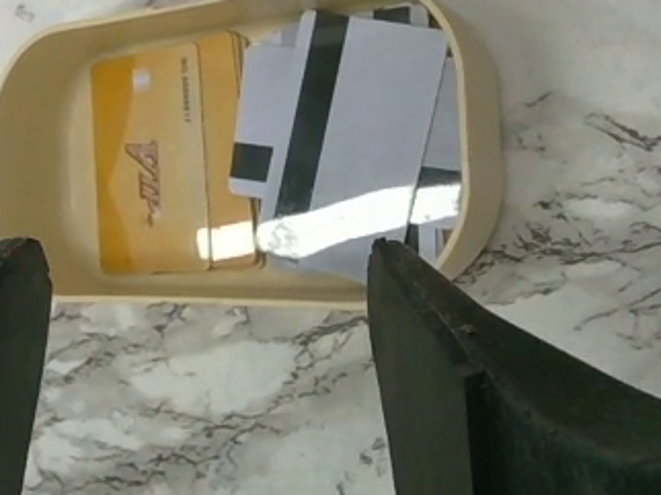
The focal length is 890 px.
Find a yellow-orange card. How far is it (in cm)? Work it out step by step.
Location: (148, 134)
Edges: (144, 52), (154, 271)
Size in the image = sqrt((154 - 144)^2 + (271 - 52)^2) = 219 px
Physical size: about 8.5 cm
Distance = focal length * physical size / size in the image = 890 * 8.5 / 219 = 34.5 cm
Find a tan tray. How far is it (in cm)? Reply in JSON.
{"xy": [40, 185], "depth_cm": 35.8}
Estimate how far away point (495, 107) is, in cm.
27.2
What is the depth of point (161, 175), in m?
0.34
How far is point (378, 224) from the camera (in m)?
0.29
